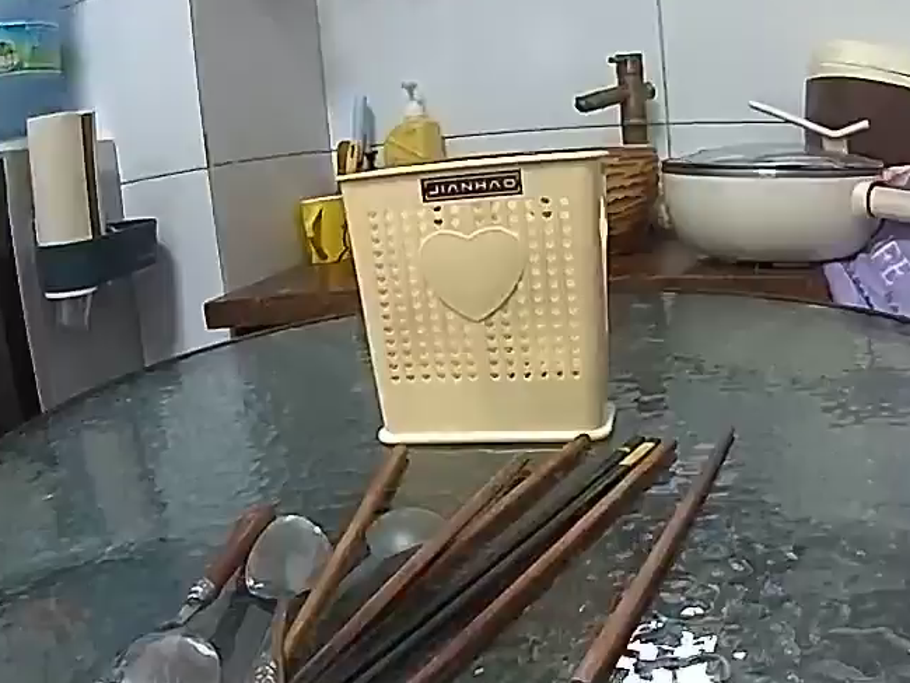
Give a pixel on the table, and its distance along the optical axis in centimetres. (895, 463), 41 cm
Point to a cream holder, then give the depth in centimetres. (479, 298), 45 cm
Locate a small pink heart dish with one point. no small pink heart dish in view
